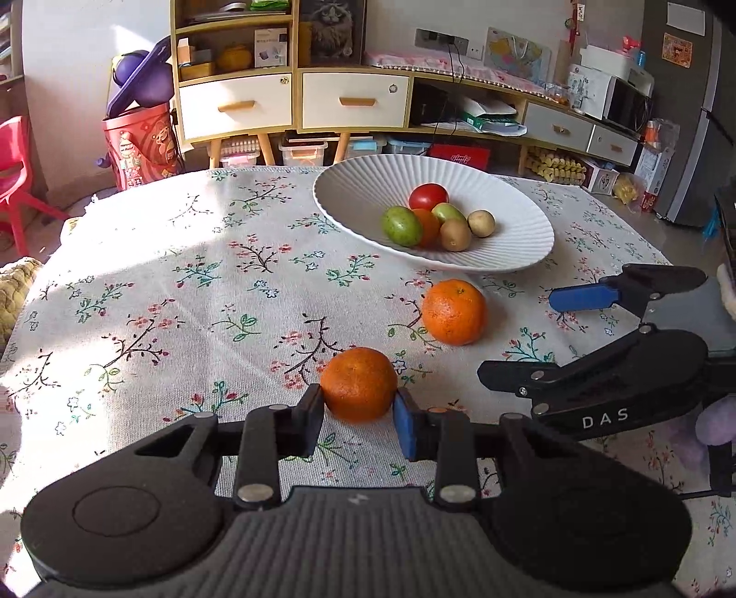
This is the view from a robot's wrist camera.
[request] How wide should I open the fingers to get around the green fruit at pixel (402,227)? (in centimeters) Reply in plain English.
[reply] The green fruit at pixel (402,227) is roughly 3.4 centimeters across.
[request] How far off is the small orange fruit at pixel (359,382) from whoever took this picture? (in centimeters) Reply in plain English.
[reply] From the viewpoint of this photo, the small orange fruit at pixel (359,382) is 14.3 centimeters away.
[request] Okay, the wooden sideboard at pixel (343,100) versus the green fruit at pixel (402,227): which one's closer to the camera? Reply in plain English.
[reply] The nearer to the camera, of the wooden sideboard at pixel (343,100) and the green fruit at pixel (402,227), is the green fruit.
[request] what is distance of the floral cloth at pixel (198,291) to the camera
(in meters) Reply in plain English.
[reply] The distance between the lens and the floral cloth at pixel (198,291) is 0.228 meters.
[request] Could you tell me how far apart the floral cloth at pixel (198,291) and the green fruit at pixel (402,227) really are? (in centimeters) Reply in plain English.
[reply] Between the floral cloth at pixel (198,291) and the green fruit at pixel (402,227), the distance is 15.5 centimeters.
